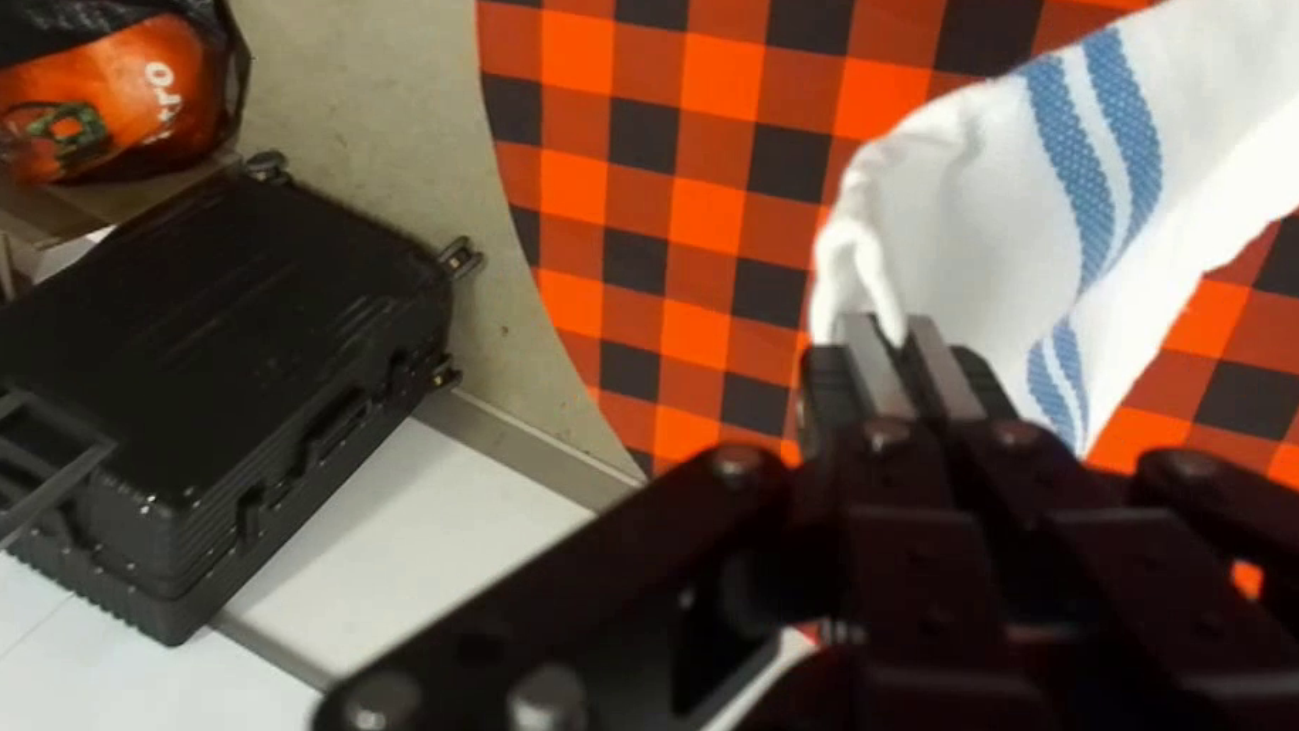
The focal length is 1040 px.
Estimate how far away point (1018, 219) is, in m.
0.19
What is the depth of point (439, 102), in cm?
156.1
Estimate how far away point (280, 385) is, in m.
1.34
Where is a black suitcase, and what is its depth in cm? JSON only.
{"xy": [195, 371], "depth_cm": 132.4}
